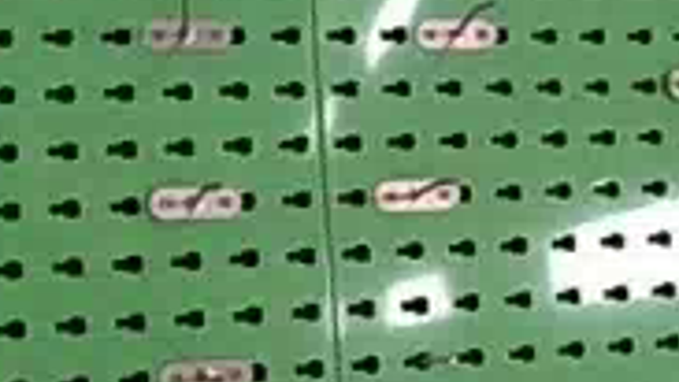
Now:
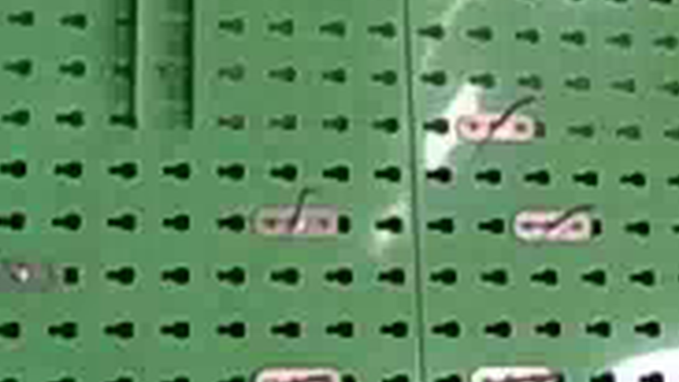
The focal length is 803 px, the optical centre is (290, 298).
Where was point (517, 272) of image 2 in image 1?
[420, 83]
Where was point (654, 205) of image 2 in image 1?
[562, 12]
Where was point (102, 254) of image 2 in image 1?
out of view
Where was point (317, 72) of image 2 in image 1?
out of view
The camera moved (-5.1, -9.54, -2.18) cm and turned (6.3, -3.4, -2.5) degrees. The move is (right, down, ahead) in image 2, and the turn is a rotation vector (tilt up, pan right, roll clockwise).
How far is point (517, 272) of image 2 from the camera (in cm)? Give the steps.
Same point in image 1: (420, 83)
Lens distortion: small
With the camera's turn undone = (420, 83) rotated by (-6.3, 3.4, 2.5) degrees = (473, 180)
Disparity in y = 180 - 272 = -92 px
Pixels from centre = 180 - 298 = -118 px
Depth = (focal length * move down - pixels from centre * move ahead) / disparity = (803 * (-9.54) - (-118) * (-2.18)) / (-92) = (-7660.62 - 257.24) / (-92) = -7917.86 / (-92) = 86.1 cm
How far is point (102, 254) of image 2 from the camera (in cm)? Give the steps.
Same point in image 1: out of view, so can't triangulate
Depth ~ 81.4 cm
